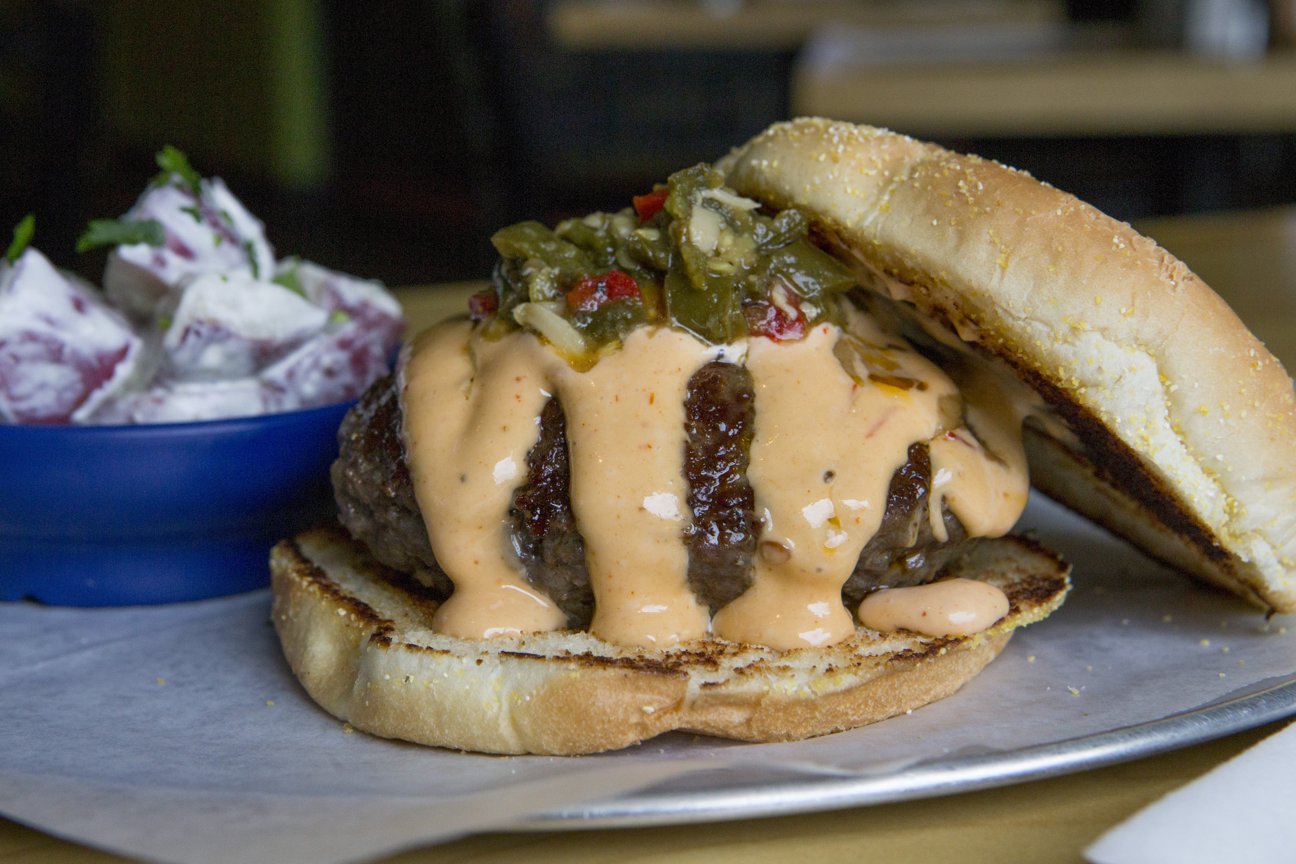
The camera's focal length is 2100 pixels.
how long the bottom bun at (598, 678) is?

4.3 in

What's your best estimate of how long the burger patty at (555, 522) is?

3.8 in

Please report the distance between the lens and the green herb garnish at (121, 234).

14.5 in

